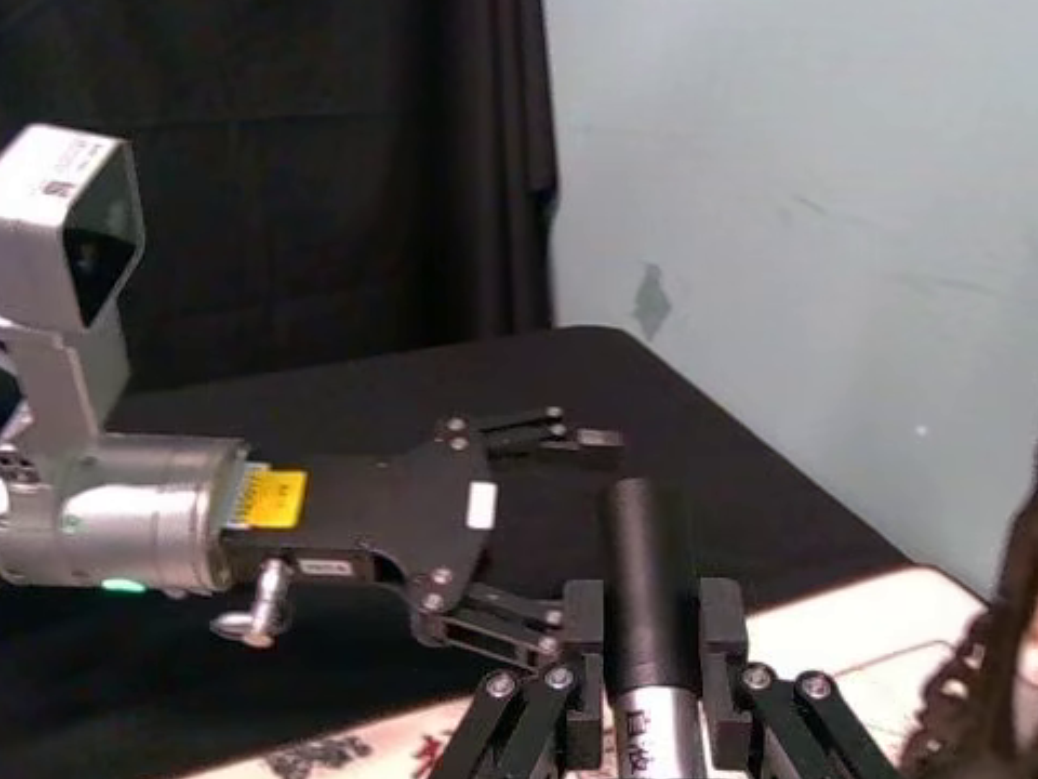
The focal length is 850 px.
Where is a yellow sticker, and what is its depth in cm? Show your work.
Location: (282, 500)
Edge pixels: (243, 498), (301, 498)
Span in pixels = 301 − 243 = 58 px
Real span ≈ 2.0 cm
Distance from the camera = focal length × real span ÷ span in pixels = 850 × 2.0 ÷ 58 = 29.3 cm
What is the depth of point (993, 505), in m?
0.460
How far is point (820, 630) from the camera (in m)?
0.442
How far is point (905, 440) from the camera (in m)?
0.512
